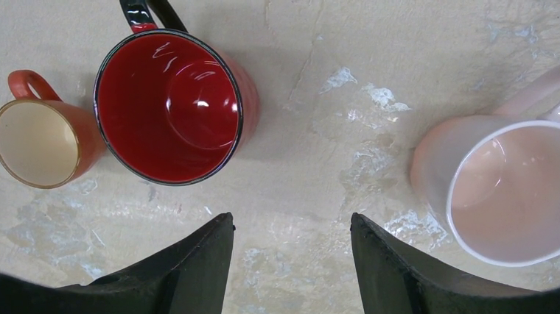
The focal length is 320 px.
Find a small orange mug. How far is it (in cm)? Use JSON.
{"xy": [48, 143], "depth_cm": 22.5}
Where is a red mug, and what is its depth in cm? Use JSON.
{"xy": [176, 101], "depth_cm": 25.7}
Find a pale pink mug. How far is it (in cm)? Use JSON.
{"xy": [505, 170], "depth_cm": 26.2}
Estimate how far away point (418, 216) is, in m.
0.280
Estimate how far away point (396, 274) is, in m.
0.083
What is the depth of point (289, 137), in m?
0.268
